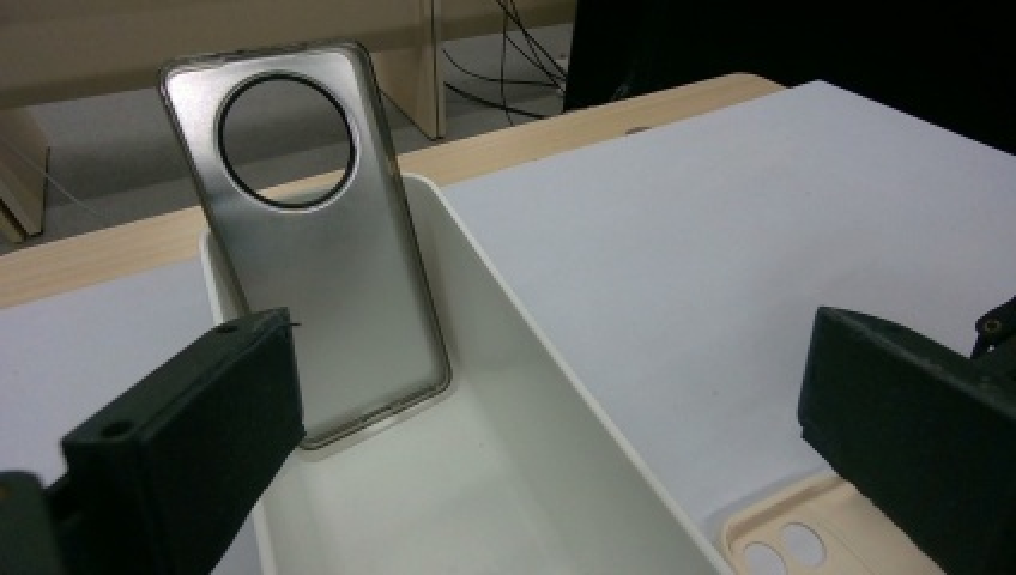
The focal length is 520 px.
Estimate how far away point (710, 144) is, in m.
0.47
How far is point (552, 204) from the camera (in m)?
0.39
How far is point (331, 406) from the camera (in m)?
0.23
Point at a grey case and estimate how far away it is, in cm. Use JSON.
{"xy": [317, 276], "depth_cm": 22.1}
